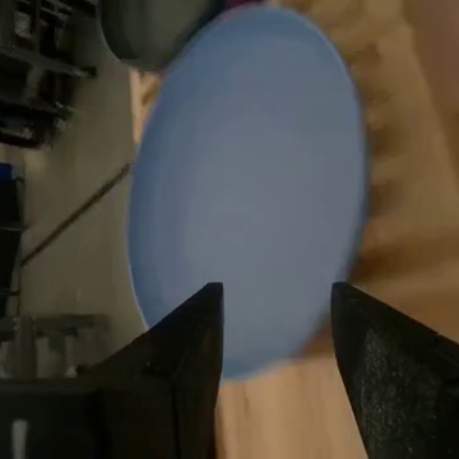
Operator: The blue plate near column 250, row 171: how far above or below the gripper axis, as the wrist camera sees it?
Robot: 0.008m up
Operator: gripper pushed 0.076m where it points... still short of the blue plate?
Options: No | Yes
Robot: Yes
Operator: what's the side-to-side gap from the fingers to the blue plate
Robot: 0.009m to the left
